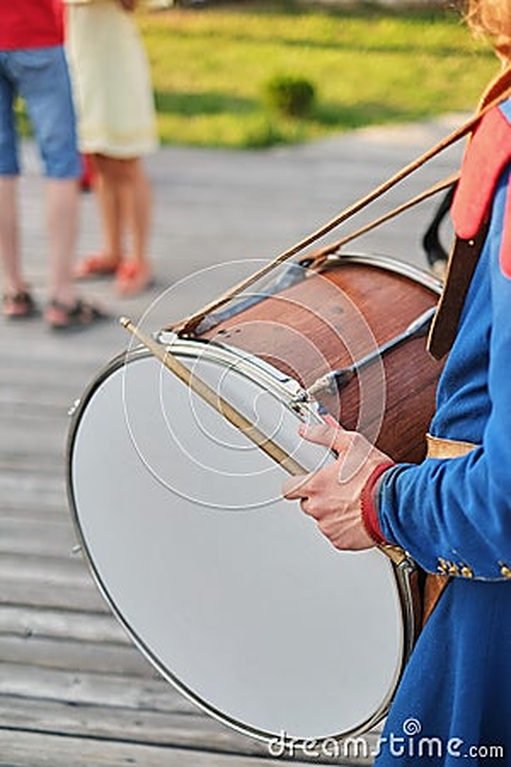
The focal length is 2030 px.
Can u tell how long the drumstick seen at <235, 416> is
(Unit: m) Answer: 0.43
dist the drum hoop seen at <312, 411> to the bass drum seen at <235, 517>? (Unit: m) Answer: 0.25
The bass drum seen at <235, 517> width? (Unit: m) Answer: 0.53
